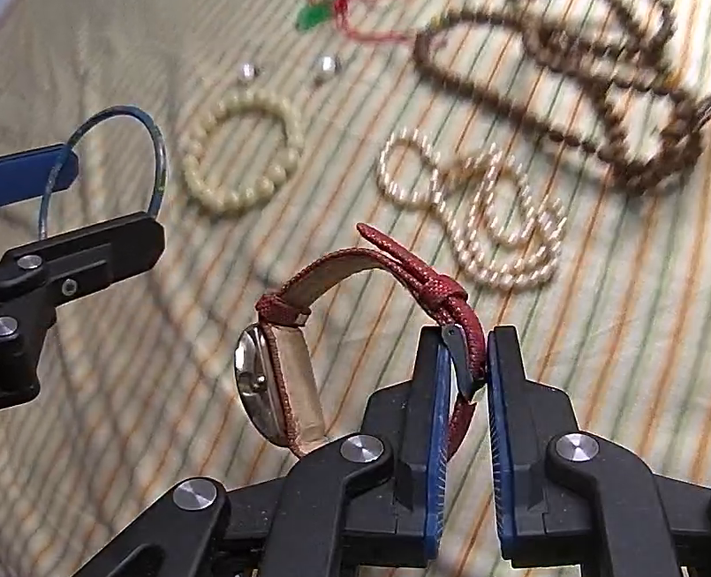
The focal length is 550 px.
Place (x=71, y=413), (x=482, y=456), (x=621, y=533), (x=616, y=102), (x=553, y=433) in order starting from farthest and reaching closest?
(x=71, y=413)
(x=616, y=102)
(x=482, y=456)
(x=553, y=433)
(x=621, y=533)

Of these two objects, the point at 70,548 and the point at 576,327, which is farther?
the point at 70,548

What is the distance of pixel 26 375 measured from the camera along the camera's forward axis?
104 mm

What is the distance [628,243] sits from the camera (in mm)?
163

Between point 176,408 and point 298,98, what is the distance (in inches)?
5.50

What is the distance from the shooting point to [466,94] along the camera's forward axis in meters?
0.201

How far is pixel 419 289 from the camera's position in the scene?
0.385 feet

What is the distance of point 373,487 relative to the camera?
0.079 metres

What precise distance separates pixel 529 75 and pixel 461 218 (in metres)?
0.068

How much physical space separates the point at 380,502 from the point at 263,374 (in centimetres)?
6.0

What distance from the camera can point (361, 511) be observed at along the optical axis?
2.95 inches

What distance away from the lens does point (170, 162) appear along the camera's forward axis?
24.2cm

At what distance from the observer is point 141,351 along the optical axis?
214 millimetres

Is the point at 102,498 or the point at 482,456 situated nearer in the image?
the point at 482,456

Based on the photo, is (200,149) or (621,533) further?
(200,149)

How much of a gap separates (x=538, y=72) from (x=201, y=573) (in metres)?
0.203

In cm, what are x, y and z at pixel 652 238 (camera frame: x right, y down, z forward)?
(9.7, -1.5, 16.0)

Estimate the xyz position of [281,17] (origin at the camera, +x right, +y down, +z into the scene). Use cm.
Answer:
(-4.3, -13.7, 25.5)

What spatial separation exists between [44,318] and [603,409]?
0.155 metres

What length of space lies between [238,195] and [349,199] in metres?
0.048

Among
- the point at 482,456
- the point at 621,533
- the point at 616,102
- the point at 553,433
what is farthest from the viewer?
the point at 616,102

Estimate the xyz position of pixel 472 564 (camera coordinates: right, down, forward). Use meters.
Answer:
(0.031, 0.085, 0.148)

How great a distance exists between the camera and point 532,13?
20.7 cm
